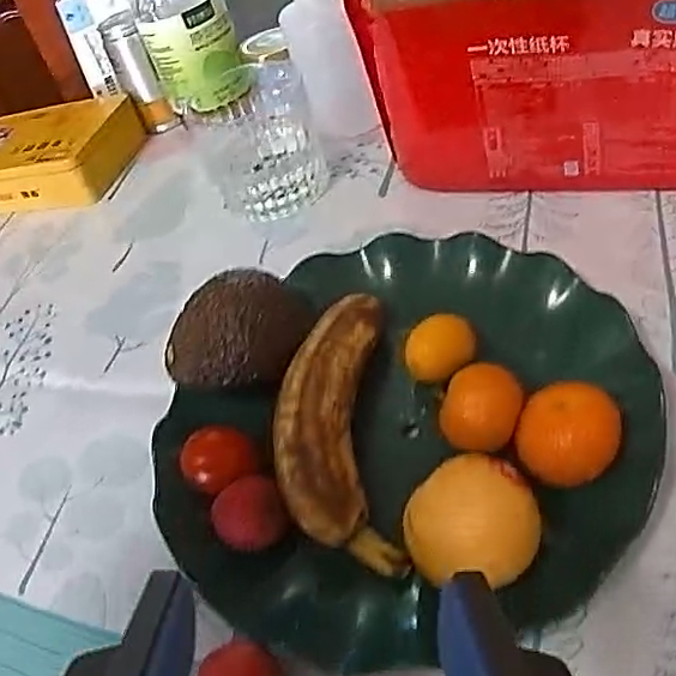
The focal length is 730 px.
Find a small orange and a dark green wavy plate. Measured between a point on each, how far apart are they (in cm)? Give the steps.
Small orange: at (568, 426), depth ≈ 29.0 cm
Dark green wavy plate: at (302, 599), depth ≈ 30.5 cm
Offset across the image ≈ 13.3 cm
Depth offset = 30.5 - 29.0 = 1.5 cm
Distance = sqrt(offset across the image^2 + depth offset^2) = sqrt(13.3^2 + 1.5^2) = 13.4 cm
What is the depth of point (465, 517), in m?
0.266
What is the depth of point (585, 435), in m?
0.287
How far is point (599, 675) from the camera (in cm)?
26.0
